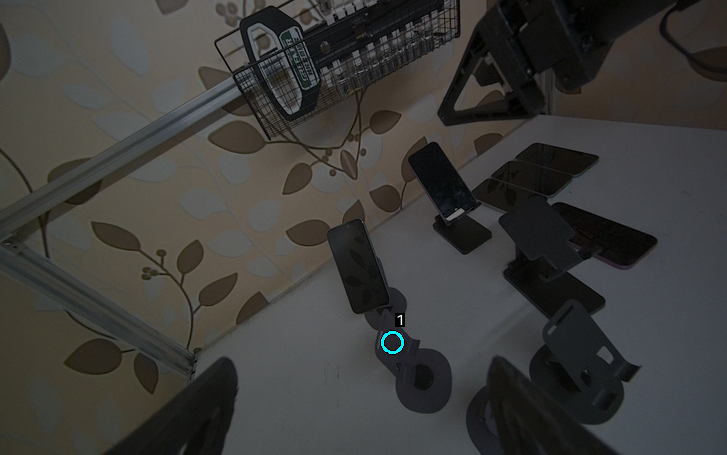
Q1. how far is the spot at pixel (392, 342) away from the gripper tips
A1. approximately 25.8 centimetres

